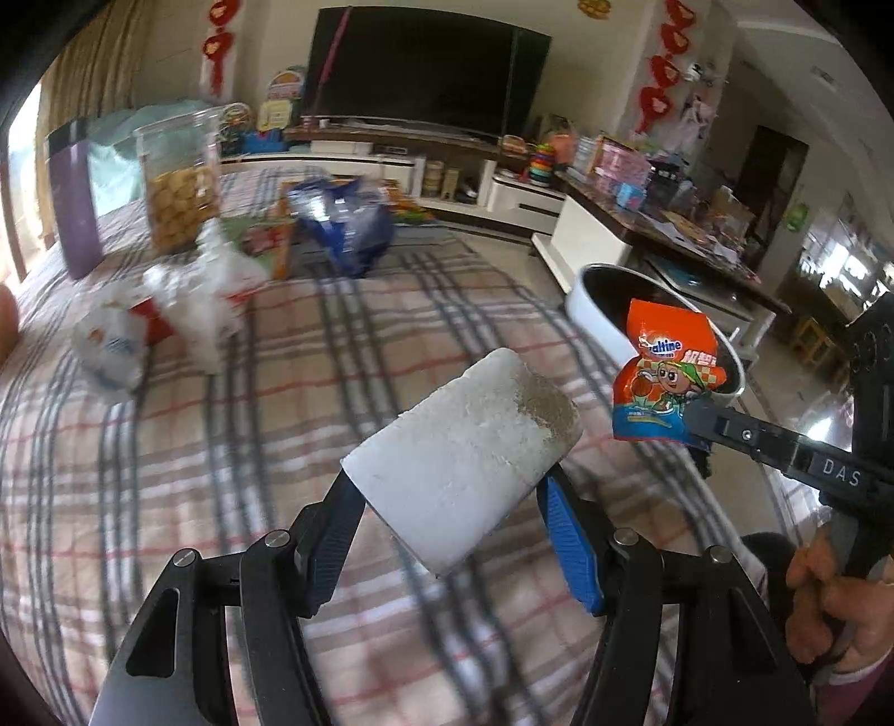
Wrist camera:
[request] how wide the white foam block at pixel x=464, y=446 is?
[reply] 4.6 cm.
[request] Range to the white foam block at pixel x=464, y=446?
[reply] 10.6 cm.
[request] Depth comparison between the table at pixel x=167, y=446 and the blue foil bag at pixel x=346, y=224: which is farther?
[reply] The blue foil bag.
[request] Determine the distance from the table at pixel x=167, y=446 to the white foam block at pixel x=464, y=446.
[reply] 15.2 cm.
